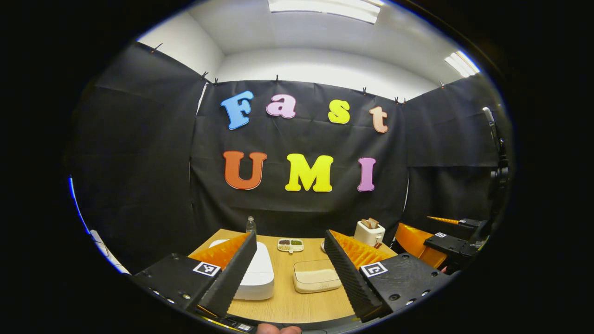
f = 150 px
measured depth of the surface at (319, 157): 42.3 inches
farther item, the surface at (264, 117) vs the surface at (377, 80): the surface at (377, 80)
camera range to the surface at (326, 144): 42.2 inches
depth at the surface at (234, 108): 39.4 inches
